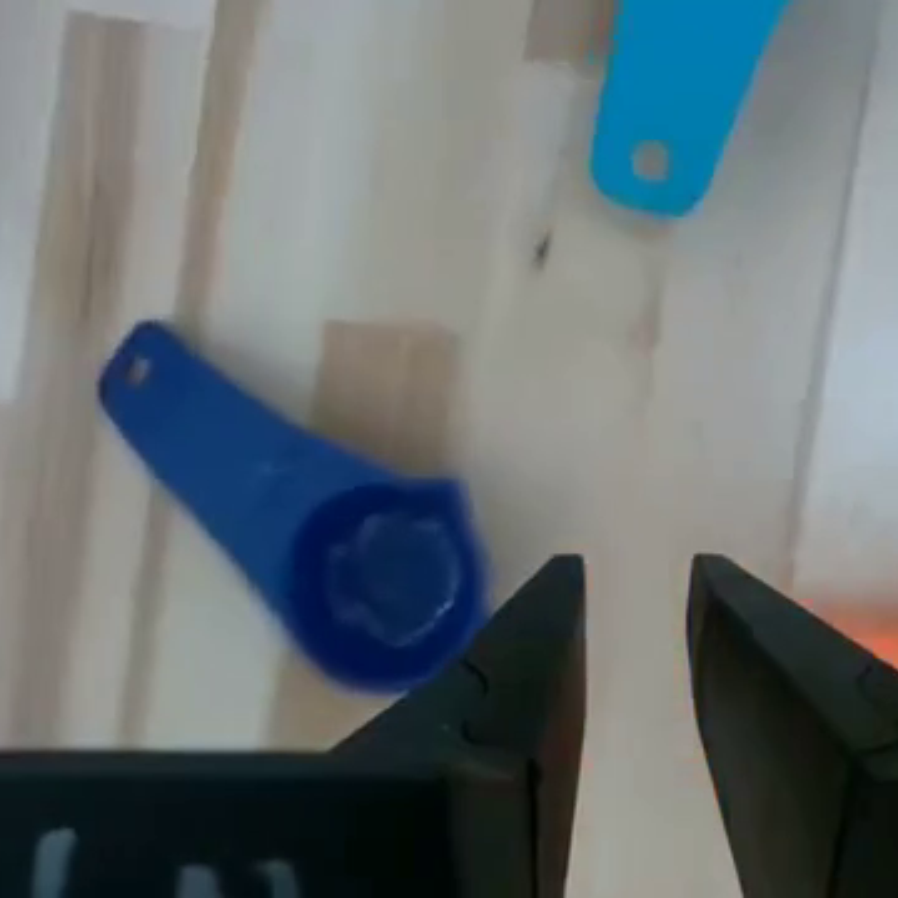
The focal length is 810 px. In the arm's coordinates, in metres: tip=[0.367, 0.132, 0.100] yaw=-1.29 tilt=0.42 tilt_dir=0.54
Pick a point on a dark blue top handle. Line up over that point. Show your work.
Dark blue top handle: at (345, 537)
Where the gripper would land: (646, 540)
Error right in the image ~ -0.079 m
Error up in the image ~ 0.000 m
Image right, in the arm's axes = (cos(yaw), sin(yaw)) = (cos(-1.29), sin(-1.29)) = (0.277, -0.961)
Image up, in the arm's axes = (-sin(yaw), cos(yaw)) = (0.961, 0.277)
Move = error right * image right + error up * image up = -0.079 * (0.277, -0.961) + 0.000 * (0.961, 0.277) = (-0.022, 0.076) m
Goal = tip + move = (0.367, 0.132) + (-0.022, 0.076) = (0.345, 0.208) m
Distance to move = sqrt((-0.022)**2 + 0.076**2) = 0.079 m
Already lined up (within 0.02 m)? 0.079 >= 0.02, so no
